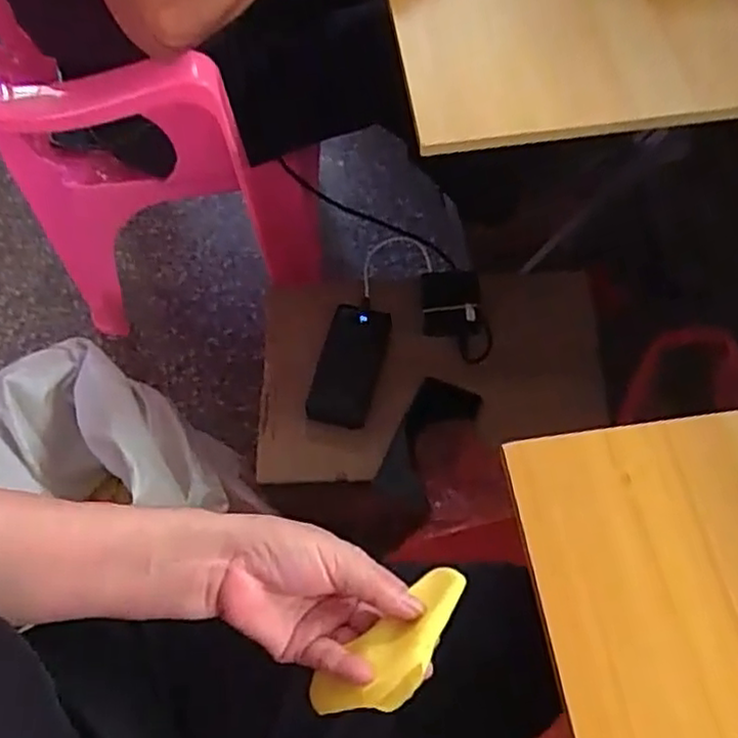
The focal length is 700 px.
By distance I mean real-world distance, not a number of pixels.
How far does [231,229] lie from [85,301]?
0.910 feet

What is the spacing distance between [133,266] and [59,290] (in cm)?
13.0

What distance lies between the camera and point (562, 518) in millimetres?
483

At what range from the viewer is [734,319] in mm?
952

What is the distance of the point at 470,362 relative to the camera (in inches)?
33.91

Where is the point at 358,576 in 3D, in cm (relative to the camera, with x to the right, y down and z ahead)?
(-0.6, 11.7, 39.6)

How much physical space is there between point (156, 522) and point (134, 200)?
599 millimetres

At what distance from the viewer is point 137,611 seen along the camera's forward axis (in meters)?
0.401

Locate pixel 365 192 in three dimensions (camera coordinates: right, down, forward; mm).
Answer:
(-6, -293, 1172)

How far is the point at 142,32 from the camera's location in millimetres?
605

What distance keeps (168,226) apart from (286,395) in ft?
1.729

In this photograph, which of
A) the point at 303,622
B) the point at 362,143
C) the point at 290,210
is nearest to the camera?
the point at 303,622

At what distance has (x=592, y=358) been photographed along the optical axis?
2.789 feet

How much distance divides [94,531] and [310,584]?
127 mm

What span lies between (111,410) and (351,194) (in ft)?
1.911

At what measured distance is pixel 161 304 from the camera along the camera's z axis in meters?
1.189

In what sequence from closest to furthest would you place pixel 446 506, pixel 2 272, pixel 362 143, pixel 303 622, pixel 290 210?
1. pixel 303 622
2. pixel 446 506
3. pixel 290 210
4. pixel 362 143
5. pixel 2 272

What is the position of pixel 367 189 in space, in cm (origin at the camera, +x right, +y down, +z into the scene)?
(-0.2, -29.6, 116.2)

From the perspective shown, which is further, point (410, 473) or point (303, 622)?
point (410, 473)

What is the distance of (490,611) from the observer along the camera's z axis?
1.675 ft

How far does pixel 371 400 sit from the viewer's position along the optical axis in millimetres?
855

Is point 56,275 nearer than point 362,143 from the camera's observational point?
No

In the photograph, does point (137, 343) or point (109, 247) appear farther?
point (137, 343)
